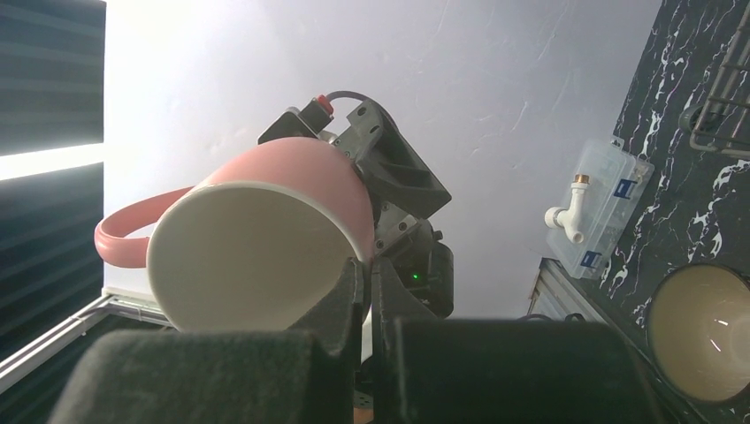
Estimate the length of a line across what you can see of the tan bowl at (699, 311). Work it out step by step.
Actual span ≈ 11.7 cm
Opposite edges: (698, 265), (698, 399)
Span in pixels = 399 − 265 = 134 px
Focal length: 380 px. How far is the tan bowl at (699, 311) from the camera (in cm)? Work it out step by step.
Depth = focal length × actual span / span in pixels = 380 × 11.7 / 134 = 33.2 cm
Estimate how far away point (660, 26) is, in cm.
57.9
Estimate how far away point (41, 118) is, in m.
1.90
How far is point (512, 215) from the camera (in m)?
0.77
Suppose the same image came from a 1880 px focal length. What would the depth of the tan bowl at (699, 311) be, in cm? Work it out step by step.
Depth = focal length × actual span / span in pixels = 1880 × 11.7 / 134 = 164.1 cm
